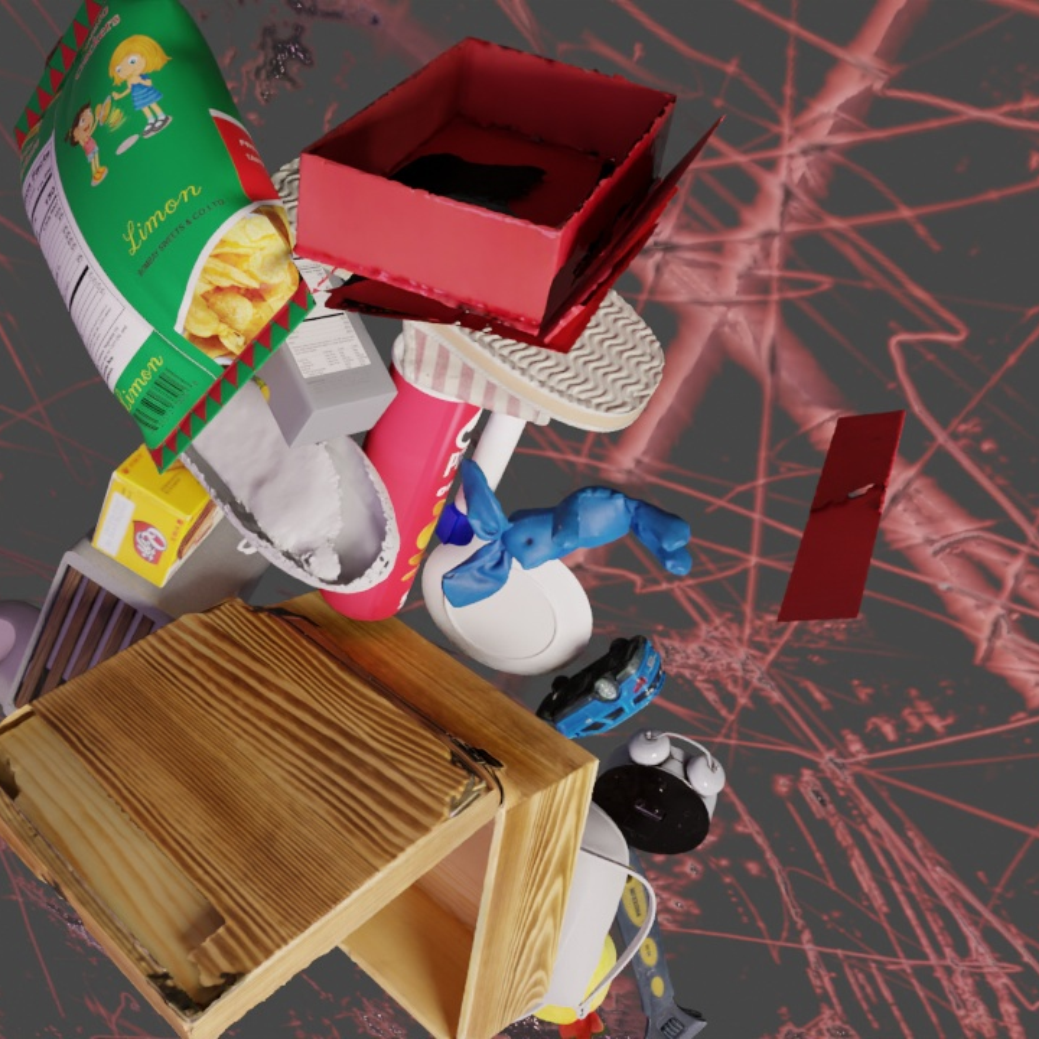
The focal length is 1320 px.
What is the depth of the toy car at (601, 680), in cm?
97.4
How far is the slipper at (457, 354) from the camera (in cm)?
78.9
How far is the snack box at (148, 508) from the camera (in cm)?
95.6
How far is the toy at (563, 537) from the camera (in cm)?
87.8
